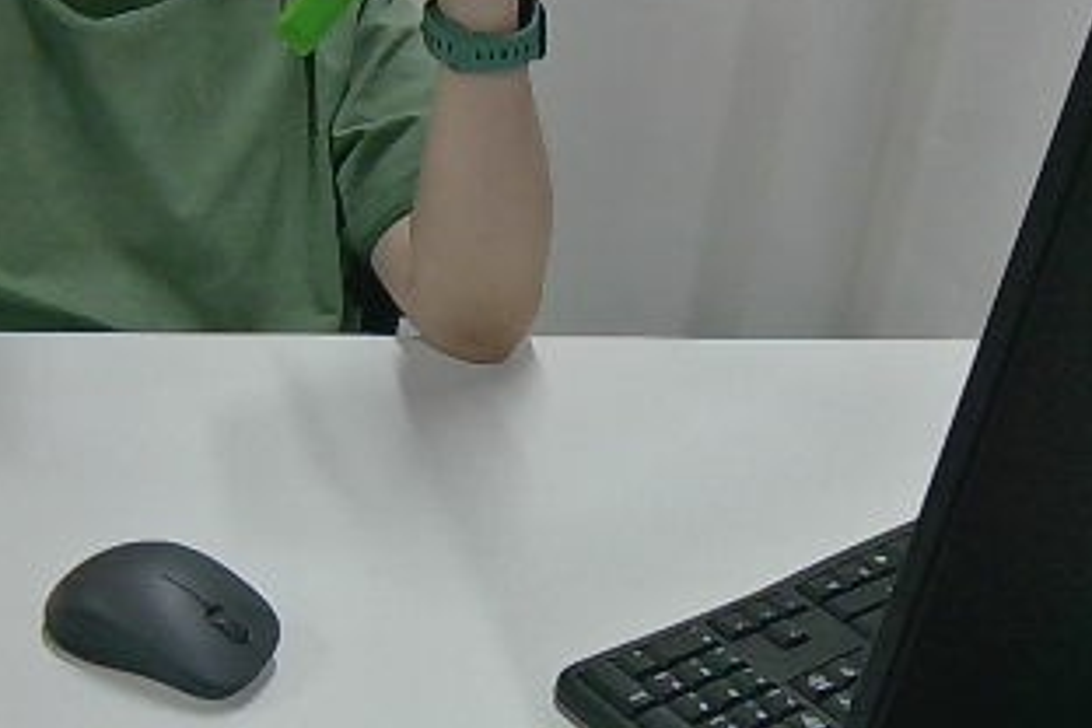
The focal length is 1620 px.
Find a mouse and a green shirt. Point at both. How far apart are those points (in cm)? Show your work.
Mouse: pixel (145, 607), depth: about 71.4 cm
Green shirt: pixel (82, 152), depth: about 101.6 cm
Difference in the image plane: about 28.4 cm
Depth difference = 101.6 - 71.4 = 30.2 cm
Straight-line distance = sqrt(difference in the image plane^2 + depth difference^2) = sqrt(28.4^2 + 30.2^2) = 41.5 cm
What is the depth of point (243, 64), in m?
1.057
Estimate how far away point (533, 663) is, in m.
0.772
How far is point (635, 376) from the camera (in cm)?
105.9
